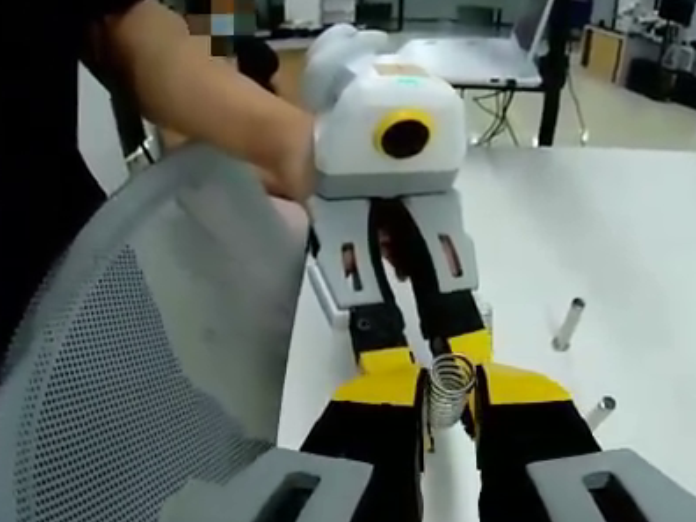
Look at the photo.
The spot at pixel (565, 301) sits 322 millimeters from the camera.
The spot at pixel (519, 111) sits 2568 millimeters from the camera.
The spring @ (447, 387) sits 120 millimeters from the camera.
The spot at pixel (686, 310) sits 272 millimeters from the camera.
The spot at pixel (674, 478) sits 161 millimeters from the camera.
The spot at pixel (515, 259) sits 378 millimeters from the camera.
